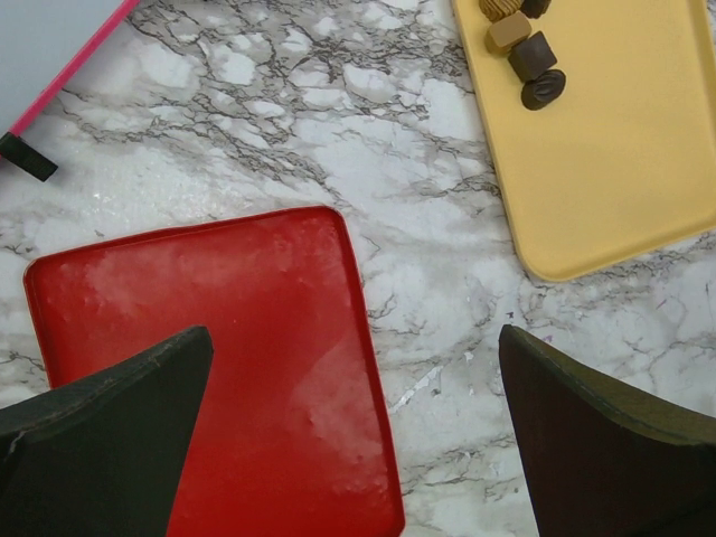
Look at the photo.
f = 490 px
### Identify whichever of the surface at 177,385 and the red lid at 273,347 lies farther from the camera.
the red lid at 273,347

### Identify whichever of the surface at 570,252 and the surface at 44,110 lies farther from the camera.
the surface at 570,252

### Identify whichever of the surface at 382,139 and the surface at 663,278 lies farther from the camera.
the surface at 663,278

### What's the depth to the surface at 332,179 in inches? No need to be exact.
14in

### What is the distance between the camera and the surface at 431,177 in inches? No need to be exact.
14in

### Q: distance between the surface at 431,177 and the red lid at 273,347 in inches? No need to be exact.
7in

